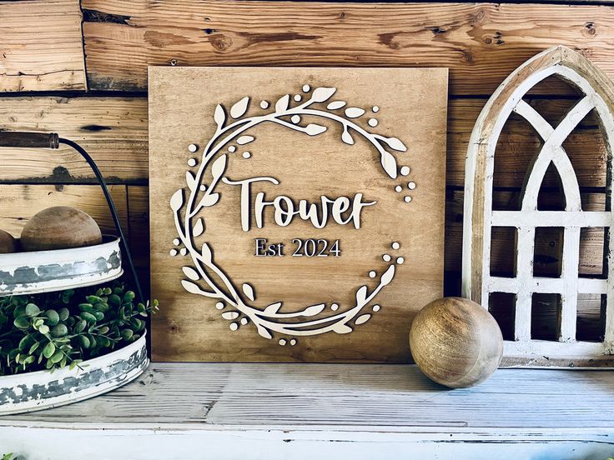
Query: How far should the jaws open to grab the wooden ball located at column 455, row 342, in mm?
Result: Something like 87 mm.
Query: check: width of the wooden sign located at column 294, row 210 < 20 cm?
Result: Nope
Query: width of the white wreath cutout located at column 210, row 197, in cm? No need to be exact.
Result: Maybe 24 cm.
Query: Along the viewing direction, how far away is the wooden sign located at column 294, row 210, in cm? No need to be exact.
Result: The camera is 67 cm from the wooden sign located at column 294, row 210.
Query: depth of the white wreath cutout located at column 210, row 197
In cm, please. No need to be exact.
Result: Its depth is about 67 cm.
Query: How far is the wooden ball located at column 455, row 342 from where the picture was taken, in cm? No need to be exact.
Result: Close to 59 cm.
